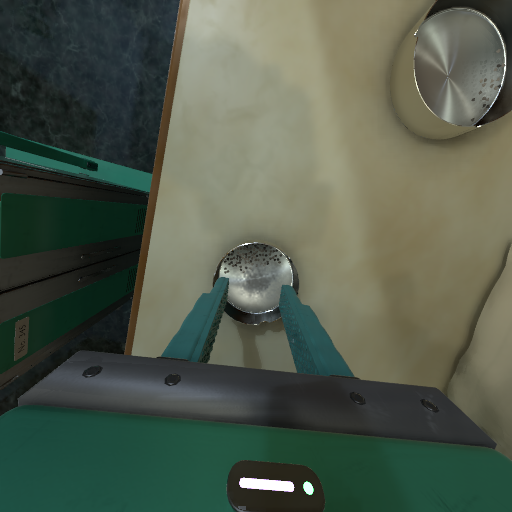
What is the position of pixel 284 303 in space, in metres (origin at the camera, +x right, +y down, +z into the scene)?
(0.025, 0.041, 0.177)

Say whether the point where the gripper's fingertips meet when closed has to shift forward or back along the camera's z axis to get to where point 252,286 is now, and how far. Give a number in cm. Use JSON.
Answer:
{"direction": "forward", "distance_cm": 4.6}

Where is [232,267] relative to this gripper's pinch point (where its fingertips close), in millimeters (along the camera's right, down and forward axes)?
(-27, -23, 42)

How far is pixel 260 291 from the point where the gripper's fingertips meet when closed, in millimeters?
49

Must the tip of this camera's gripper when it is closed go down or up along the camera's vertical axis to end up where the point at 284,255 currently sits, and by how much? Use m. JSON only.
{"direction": "up", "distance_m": 0.037}

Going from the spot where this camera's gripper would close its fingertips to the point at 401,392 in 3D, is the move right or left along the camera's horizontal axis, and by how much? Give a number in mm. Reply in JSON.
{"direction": "right", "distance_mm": 52}

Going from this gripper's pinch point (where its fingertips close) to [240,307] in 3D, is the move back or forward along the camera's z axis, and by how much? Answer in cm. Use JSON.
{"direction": "forward", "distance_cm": 5.2}

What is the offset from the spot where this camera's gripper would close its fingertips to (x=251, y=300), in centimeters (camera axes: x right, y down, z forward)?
(-0.4, 1.9, 5.1)

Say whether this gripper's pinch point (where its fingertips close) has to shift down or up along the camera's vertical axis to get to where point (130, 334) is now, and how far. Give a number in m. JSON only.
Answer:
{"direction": "down", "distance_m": 0.069}

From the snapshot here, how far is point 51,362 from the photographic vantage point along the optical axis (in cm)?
115.6

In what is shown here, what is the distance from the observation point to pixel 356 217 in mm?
238

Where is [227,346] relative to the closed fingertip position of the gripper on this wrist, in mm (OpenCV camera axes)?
(-36, 84, 65)

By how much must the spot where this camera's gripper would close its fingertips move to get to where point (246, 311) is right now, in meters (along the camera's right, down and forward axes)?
(-0.010, 0.034, 0.053)

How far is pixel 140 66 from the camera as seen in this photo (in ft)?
2.875

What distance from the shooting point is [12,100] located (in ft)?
2.950

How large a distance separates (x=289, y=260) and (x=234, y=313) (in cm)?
9.2

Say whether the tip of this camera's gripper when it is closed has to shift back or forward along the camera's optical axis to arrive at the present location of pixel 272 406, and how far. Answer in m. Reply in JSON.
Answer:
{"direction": "back", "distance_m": 0.147}

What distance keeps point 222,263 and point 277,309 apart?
8.8 centimetres

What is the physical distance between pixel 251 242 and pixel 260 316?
9.6 centimetres

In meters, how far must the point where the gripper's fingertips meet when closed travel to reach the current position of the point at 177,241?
0.113
